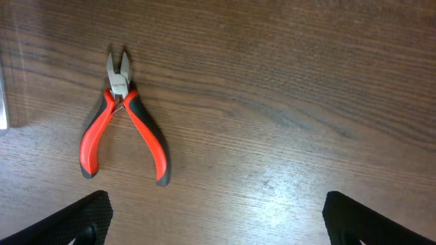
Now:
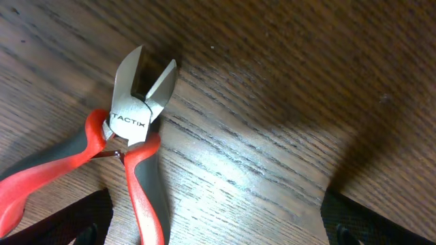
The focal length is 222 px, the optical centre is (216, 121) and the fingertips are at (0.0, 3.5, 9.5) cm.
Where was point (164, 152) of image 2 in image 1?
[144, 100]
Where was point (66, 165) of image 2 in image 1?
[103, 118]
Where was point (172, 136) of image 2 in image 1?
[144, 90]
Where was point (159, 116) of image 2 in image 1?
[132, 81]
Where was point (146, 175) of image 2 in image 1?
[136, 109]
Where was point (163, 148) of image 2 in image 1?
[142, 98]
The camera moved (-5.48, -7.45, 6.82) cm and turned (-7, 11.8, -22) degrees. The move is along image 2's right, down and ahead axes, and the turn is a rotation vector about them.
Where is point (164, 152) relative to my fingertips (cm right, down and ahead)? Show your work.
In image 1: (144, 100)
Lens distortion: small
Without the rotation = (144, 100) rotated by (7, -11.8, 22) degrees = (108, 31)
Shift in y = 31 − 152 = -121 px
Pixels from centre = 31 − 121 = -90 px
Depth = (focal length × move down − pixels from centre × move ahead) / shift = (222 × (-7.45) − (-90) × 6.82) / (-121) = (-1653.9 − (-613.8)) / (-121) = -1040.1 / (-121) = 8.6 cm
Right of the camera = (x − centre x) × depth / focal length = (164 − 216) × 8.6 / 222 = -2.0 cm
Down from the camera = (y − centre y) × depth / focal length = (152 − 121) × 8.6 / 222 = 1.2 cm
Offset = (right, down, depth) − fingertips = (-2.0, 1.2, 8.6) − (0.0, 3.5, 9.5) = (-2.0, -2.3, -0.9) cm
Would closing now pinch that exact spot? no
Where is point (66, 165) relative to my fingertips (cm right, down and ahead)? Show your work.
In image 1: (103, 118)
Lens distortion: small
Without the rotation = (103, 118) rotated by (7, -11.8, 22) degrees = (52, 30)
Shift in y = 30 − 165 = -135 px
Pixels from centre = 30 − 121 = -91 px
Depth = (focal length × move down − pixels from centre × move ahead) / shift = (222 × (-7.45) − (-91) × 6.82) / (-135) = (-1653.9 − (-620.62)) / (-135) = -1033.28 / (-135) = 7.7 cm
Right of the camera = (x − centre x) × depth / focal length = (66 − 216) × 7.7 / 222 = -5.2 cm
Down from the camera = (y − centre y) × depth / focal length = (165 − 121) × 7.7 / 222 = 1.5 cm
Offset = (right, down, depth) − fingertips = (-5.2, 1.5, 7.7) − (0.0, 3.5, 9.5) = (-5.2, -2.0, -1.8) cm
Would closing now pinch that exact spot? no
